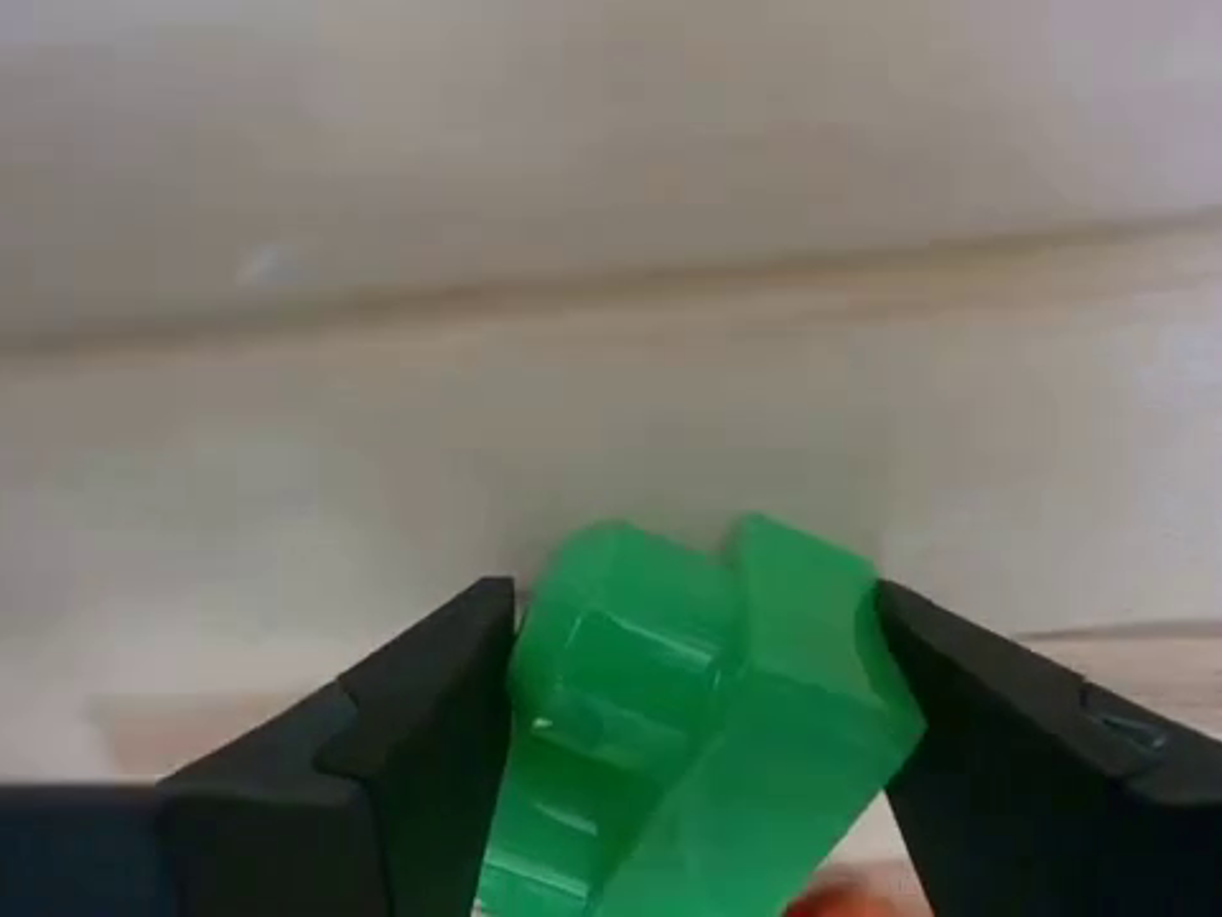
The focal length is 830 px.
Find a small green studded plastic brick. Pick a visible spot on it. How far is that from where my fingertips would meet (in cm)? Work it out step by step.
Where the fingertips would meet: pixel (687, 610), depth ~ 11.0 cm
Small green studded plastic brick: pixel (719, 727), depth ~ 8.2 cm
Forward = object depth - fingertip depth = 8.2 - 11.0 = -2.8 cm
Right of the fingertips ~ 0.1 cm
Down from the fingertips ~ 0.7 cm
Distance = sqrt(forward**2 + right**2 + down**2) = sqrt((-2.8)**2 + 0.1**2 + 0.7**2) = 2.9 cm
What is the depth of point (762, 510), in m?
0.11
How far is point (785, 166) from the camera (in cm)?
8.6
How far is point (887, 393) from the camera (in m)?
0.10
